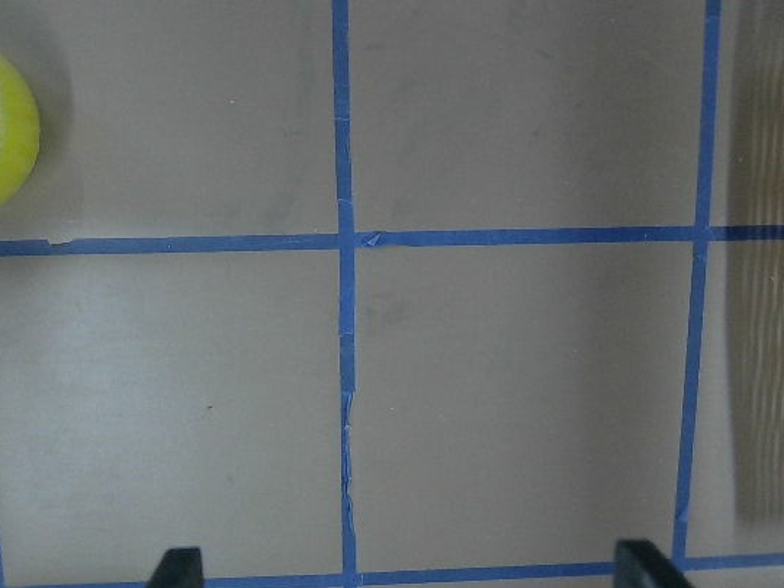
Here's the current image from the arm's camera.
1. I'm the arm. In my wrist camera, how far is the tape located at (15, 128) above or below where I'm pointing in centimeters?
13.8 cm up.
2. How far forward of the tool tip is the tape located at (15, 128), along the tool axis in centimeters?
23.8 cm.
3. Align with the tape located at (15, 128): left or right?
Left.
